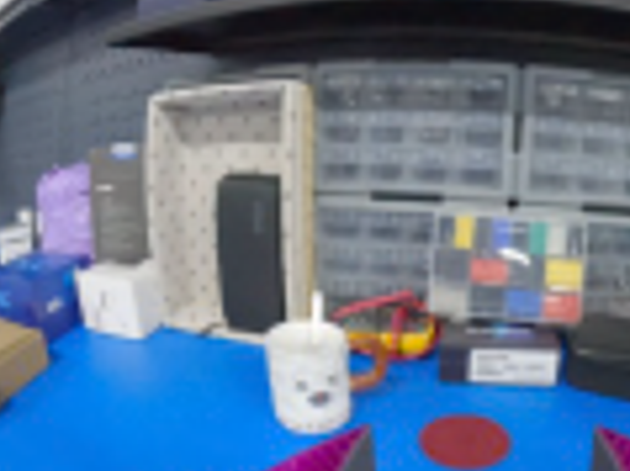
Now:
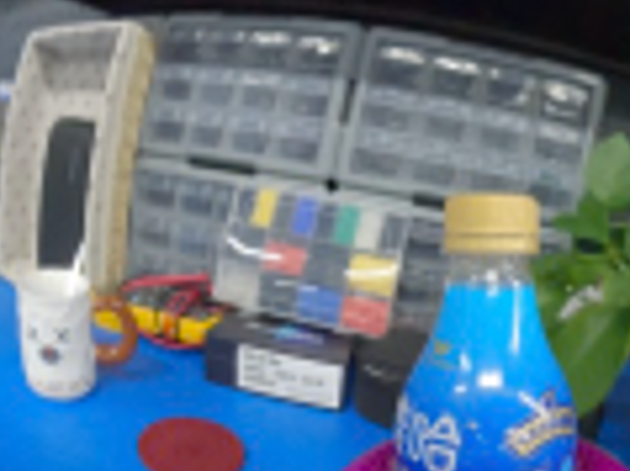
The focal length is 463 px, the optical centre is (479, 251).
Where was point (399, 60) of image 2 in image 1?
[558, 94]
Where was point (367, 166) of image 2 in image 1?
[542, 185]
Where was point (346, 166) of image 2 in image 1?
[525, 187]
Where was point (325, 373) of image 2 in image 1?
[545, 359]
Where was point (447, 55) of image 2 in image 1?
[596, 86]
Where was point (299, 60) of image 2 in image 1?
[466, 100]
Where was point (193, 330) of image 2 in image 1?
[415, 343]
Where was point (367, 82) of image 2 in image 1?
[533, 115]
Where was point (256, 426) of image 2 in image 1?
[502, 410]
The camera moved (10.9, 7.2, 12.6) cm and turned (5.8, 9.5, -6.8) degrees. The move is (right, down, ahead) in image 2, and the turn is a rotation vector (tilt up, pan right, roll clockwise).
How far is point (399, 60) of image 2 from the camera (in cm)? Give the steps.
In image 1: (558, 94)
Lens distortion: too large to triangulate
Depth by eye ≈ 47.3 cm
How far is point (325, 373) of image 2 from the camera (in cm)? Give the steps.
In image 1: (545, 359)
Lens distortion: too large to triangulate
Depth by eye ≈ 39.1 cm
